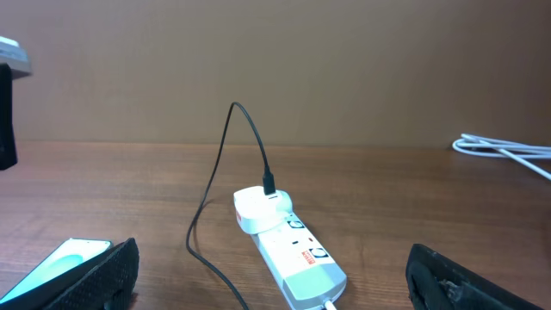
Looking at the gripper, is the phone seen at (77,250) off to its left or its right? Left
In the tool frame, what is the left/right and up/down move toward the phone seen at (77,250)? 246 millimeters left, 182 millimeters down
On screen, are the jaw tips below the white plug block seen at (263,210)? Yes
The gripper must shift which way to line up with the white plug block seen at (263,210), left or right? Left
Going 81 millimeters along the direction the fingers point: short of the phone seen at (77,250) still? Yes
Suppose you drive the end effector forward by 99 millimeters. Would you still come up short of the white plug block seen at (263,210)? Yes
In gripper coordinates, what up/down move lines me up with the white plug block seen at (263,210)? 130 millimeters down
